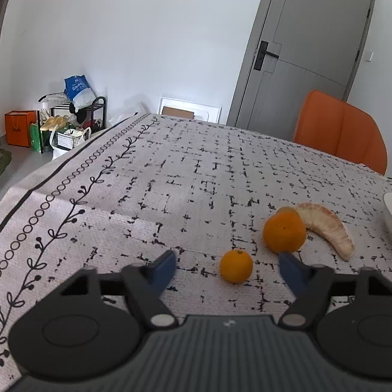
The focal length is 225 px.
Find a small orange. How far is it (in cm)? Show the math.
Position in the image: (235, 265)
Edge pixels: (233, 283), (239, 249)
Span in pixels = √((239 - 233)² + (283 - 249)²) = 35 px
Physical span ≈ 2.6 cm
Depth = focal length × physical span / span in pixels = 225 × 2.6 / 35 = 16.7 cm
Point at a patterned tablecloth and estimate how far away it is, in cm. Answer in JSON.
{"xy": [170, 187], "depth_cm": 23.6}
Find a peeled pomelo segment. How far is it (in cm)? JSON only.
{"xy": [327, 229], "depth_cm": 23.1}
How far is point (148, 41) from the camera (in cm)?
125.5
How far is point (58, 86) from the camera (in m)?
1.332
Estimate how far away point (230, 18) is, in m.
1.189
